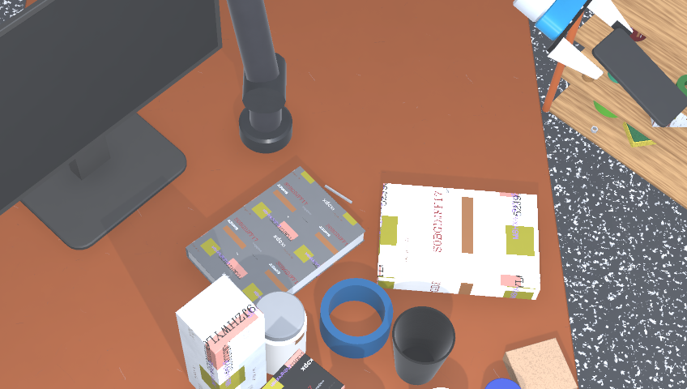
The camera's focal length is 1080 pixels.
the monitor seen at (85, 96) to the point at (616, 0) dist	5ft
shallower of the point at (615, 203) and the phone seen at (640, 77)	The phone seen at (640, 77)
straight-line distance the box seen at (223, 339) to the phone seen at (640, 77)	2ft
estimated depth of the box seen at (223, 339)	4ft
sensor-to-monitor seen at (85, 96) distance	5ft
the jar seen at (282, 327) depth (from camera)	4ft
